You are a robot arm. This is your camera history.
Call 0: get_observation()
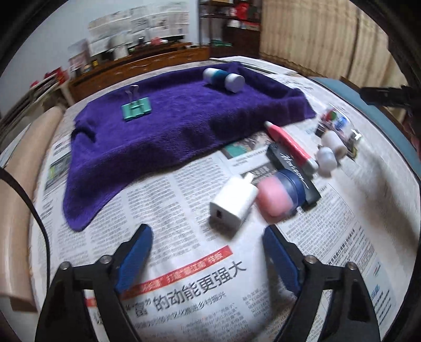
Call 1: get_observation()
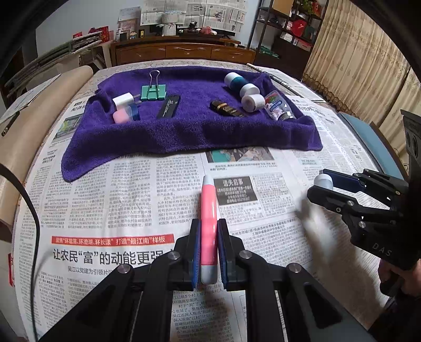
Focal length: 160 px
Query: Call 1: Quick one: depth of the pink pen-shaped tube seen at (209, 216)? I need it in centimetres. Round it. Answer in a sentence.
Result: Relative to the camera, the pink pen-shaped tube seen at (209, 216) sits at a depth of 12 centimeters.
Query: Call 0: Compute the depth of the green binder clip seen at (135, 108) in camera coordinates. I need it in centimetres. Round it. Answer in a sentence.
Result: Relative to the camera, the green binder clip seen at (135, 108) sits at a depth of 21 centimeters.
